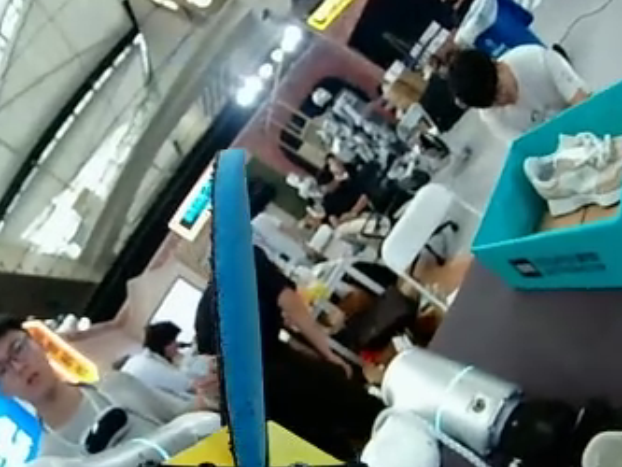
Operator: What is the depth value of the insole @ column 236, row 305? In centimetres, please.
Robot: 8.4 centimetres
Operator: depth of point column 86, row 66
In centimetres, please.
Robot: 470.2 centimetres
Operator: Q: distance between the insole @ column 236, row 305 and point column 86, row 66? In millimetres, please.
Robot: 6135 millimetres
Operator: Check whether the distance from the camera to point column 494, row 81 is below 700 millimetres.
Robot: no
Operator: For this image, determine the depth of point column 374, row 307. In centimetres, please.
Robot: 258.2 centimetres
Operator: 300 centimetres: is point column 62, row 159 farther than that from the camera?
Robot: yes
